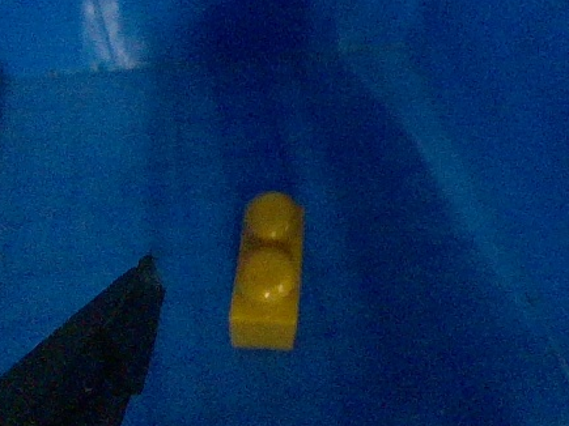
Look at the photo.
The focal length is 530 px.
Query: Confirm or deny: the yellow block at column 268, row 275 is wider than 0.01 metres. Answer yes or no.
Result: Yes
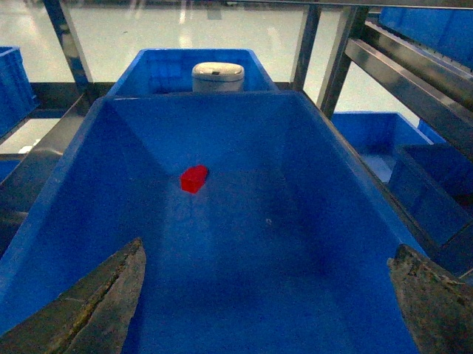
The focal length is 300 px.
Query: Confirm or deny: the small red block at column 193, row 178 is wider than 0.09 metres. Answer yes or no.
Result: No
